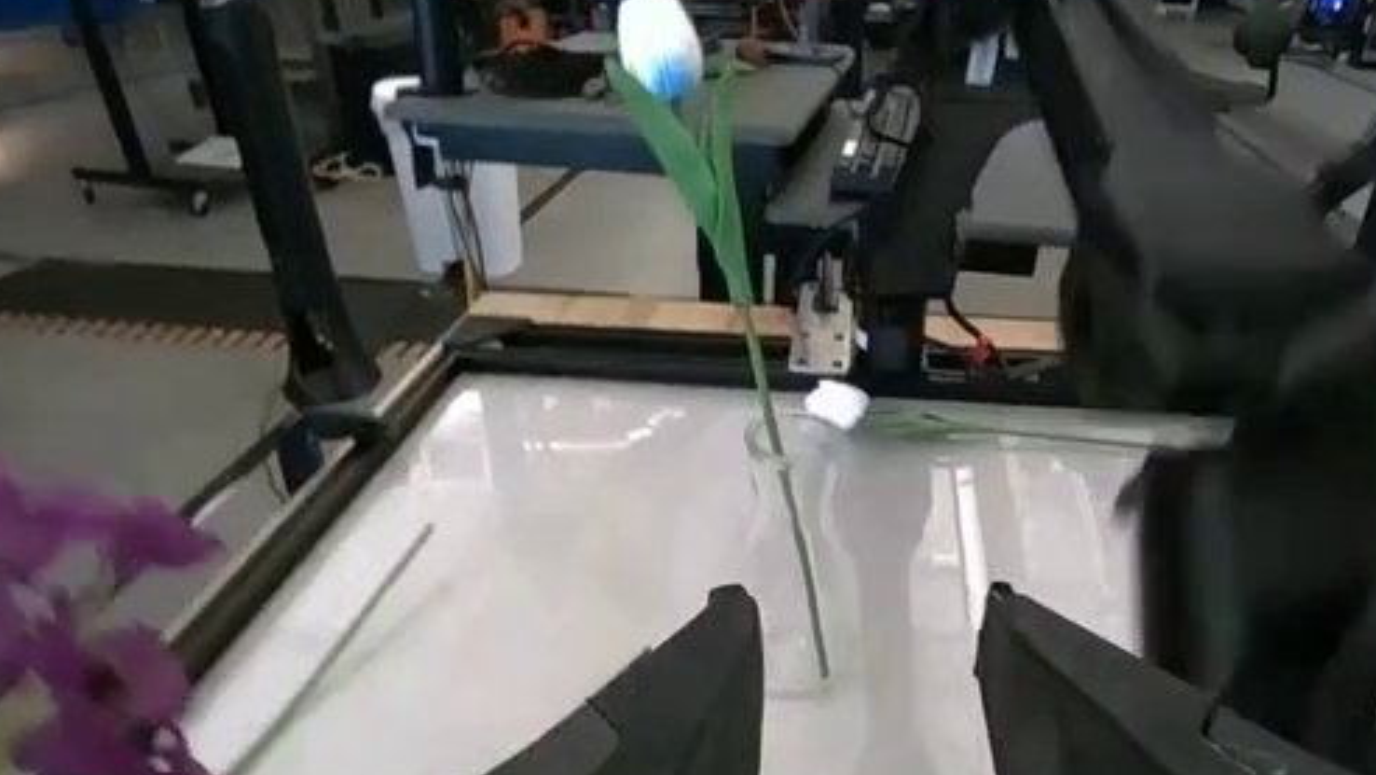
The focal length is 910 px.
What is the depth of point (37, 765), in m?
0.154
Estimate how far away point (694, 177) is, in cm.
39.1
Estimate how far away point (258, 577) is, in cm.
52.4
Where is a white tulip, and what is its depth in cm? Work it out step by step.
Pixel: (658, 37)
Edge pixels: (622, 63), (692, 28)
Size in pixels = √((692 − 622)² + (63 − 28)²) = 78 px
Physical size ≈ 3.3 cm
Depth = focal length × physical size / size in pixels = 910 × 3.3 / 78 = 38.5 cm
